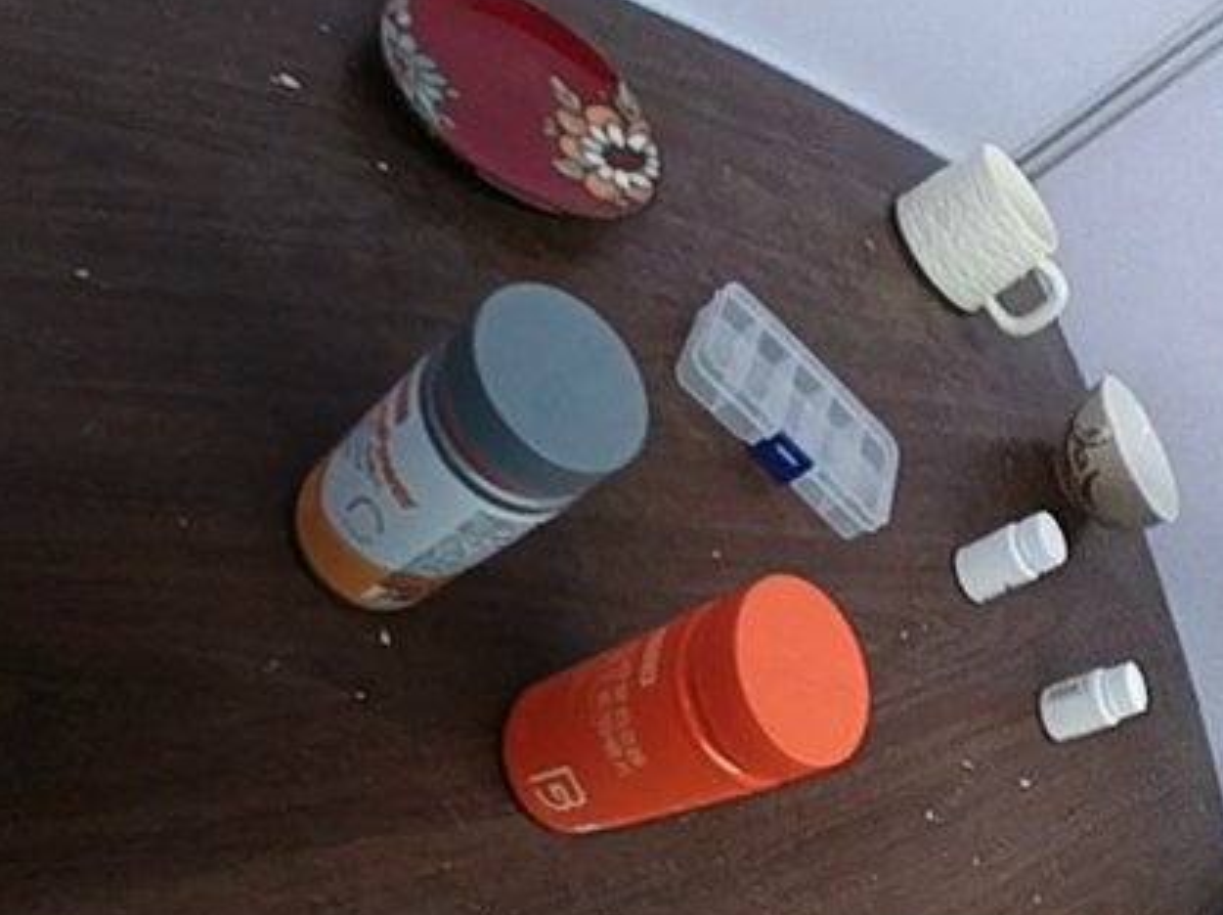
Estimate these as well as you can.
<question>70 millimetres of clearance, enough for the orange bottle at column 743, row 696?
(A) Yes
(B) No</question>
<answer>A</answer>
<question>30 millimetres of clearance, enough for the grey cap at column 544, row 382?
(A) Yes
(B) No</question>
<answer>B</answer>
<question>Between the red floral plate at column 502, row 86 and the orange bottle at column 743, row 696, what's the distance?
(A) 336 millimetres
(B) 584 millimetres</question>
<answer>A</answer>
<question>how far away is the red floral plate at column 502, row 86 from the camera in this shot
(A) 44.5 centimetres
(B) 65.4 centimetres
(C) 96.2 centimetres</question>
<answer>A</answer>
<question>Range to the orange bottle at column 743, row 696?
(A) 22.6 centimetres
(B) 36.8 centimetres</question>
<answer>A</answer>
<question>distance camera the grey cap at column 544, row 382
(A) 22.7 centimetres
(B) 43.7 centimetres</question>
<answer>A</answer>
